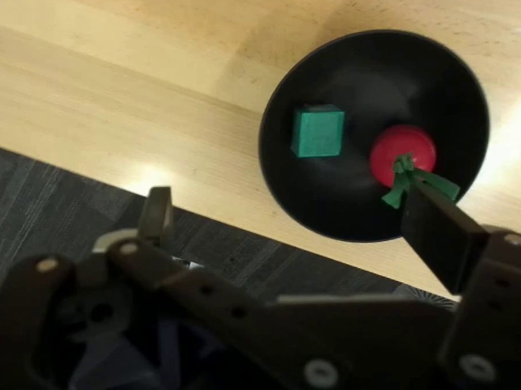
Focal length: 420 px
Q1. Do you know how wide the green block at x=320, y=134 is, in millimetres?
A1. 43 mm.

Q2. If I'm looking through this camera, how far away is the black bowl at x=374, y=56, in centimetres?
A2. 34.8 cm.

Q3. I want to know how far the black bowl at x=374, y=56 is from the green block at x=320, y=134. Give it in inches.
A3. 3.0 in.

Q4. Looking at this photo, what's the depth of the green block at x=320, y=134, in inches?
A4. 14.4 in.

